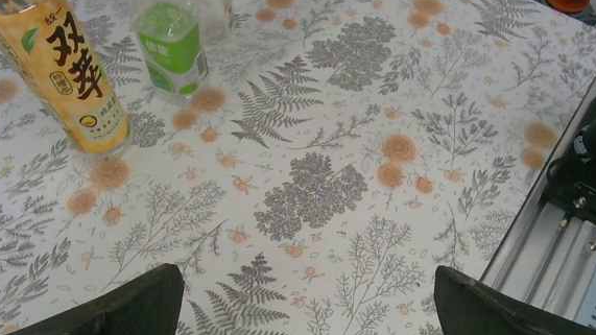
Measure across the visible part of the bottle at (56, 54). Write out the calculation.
Physical size ~ 6.3 cm
Endpoints: (24, 79), (84, 33)
Size in the image = sqrt((84 - 24)**2 + (79 - 33)**2) = 76 px
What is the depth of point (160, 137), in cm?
47.0
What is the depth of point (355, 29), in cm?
57.4
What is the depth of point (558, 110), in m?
0.52
